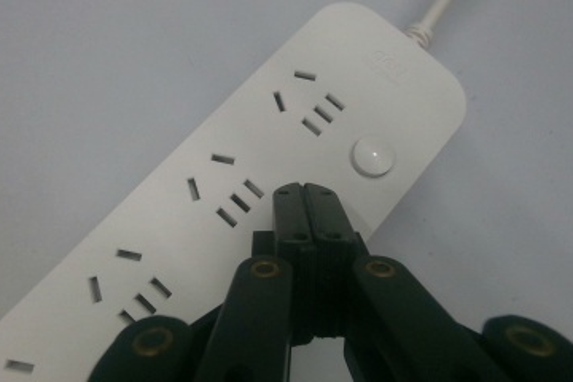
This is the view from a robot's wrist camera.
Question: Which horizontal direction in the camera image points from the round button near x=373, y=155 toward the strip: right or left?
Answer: left

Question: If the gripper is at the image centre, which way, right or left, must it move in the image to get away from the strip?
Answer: right

